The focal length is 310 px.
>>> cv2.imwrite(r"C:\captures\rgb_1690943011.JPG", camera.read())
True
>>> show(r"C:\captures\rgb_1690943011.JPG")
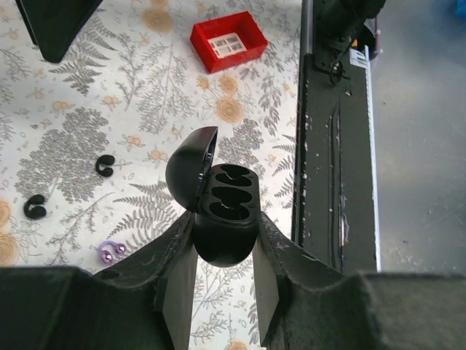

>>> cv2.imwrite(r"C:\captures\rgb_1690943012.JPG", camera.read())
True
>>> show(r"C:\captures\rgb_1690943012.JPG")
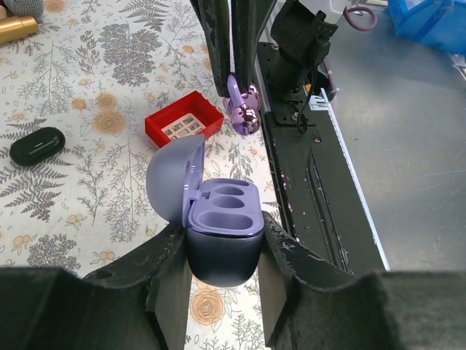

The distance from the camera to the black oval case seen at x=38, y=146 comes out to 39.0cm.
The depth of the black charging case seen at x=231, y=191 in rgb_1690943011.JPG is 11.8cm.
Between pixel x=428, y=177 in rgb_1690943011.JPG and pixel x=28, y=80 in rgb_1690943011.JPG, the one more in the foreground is pixel x=28, y=80 in rgb_1690943011.JPG.
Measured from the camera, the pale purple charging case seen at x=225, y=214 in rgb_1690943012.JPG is 11.1cm away.
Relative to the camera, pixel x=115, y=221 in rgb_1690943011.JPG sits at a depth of 36.2cm.
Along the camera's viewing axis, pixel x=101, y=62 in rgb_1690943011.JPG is 41.5cm out.
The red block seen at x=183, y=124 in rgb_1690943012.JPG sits 48.3cm from the camera.
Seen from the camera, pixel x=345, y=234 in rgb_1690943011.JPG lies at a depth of 45.0cm.
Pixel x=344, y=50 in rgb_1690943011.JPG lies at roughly 55.1cm from the camera.
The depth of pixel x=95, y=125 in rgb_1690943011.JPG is 38.7cm.
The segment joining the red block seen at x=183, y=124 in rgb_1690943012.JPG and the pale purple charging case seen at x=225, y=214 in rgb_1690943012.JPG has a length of 38.9cm.
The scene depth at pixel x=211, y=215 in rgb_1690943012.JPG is 11.1cm.
